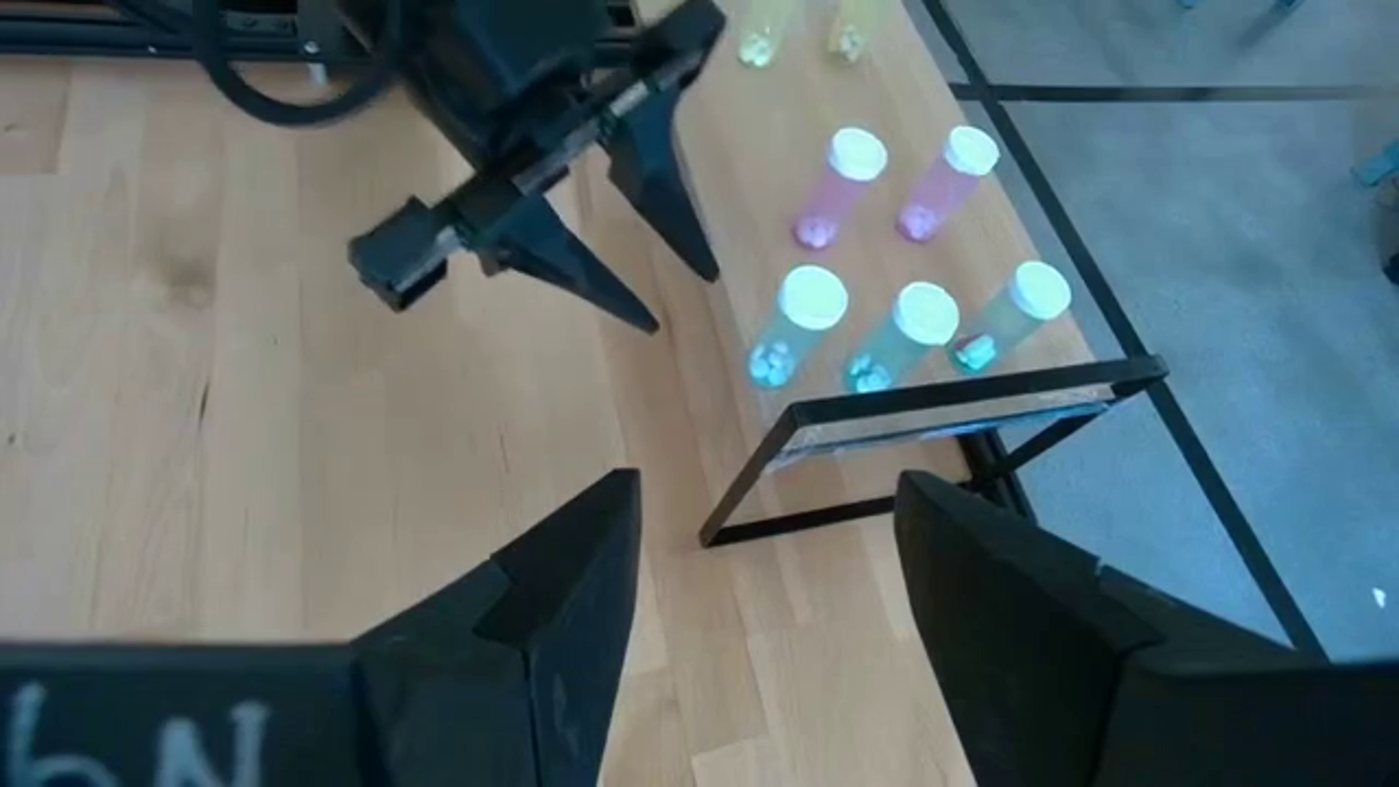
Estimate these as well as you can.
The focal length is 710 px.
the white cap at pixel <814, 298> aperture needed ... 0.03 m.
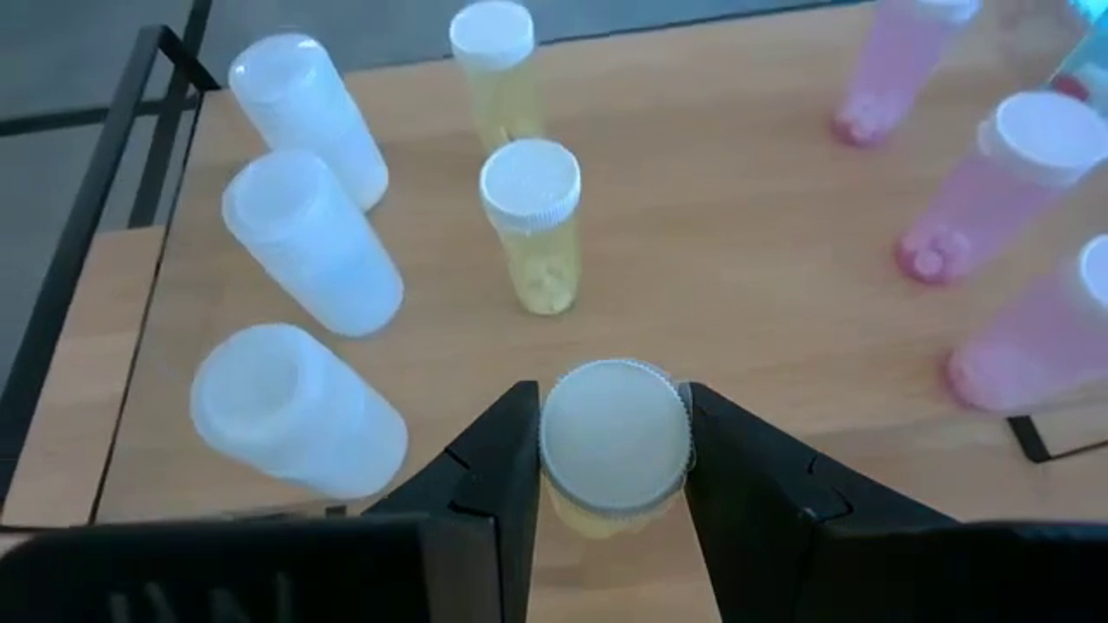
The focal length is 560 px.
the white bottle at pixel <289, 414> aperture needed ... 0.03 m.
